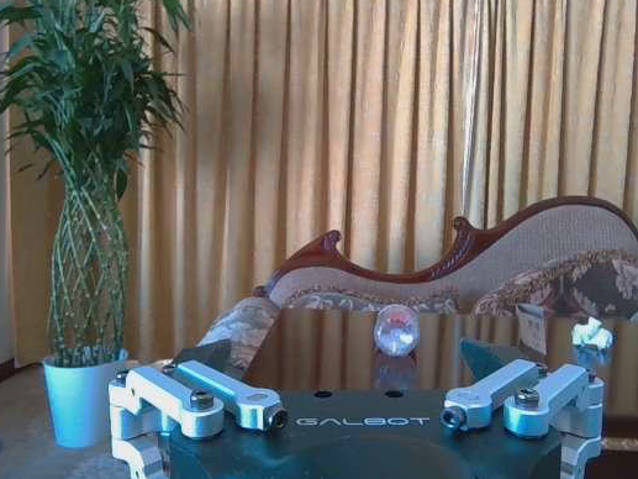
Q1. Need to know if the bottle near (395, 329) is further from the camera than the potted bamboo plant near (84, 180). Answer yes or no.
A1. no

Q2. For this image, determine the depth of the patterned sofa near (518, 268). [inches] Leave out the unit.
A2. 80.3

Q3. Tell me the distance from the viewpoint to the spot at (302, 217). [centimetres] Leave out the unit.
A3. 268.1

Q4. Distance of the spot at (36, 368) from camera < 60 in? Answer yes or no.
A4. no

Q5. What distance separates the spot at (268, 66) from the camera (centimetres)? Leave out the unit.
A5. 262.0

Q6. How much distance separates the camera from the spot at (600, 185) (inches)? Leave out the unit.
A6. 103.9

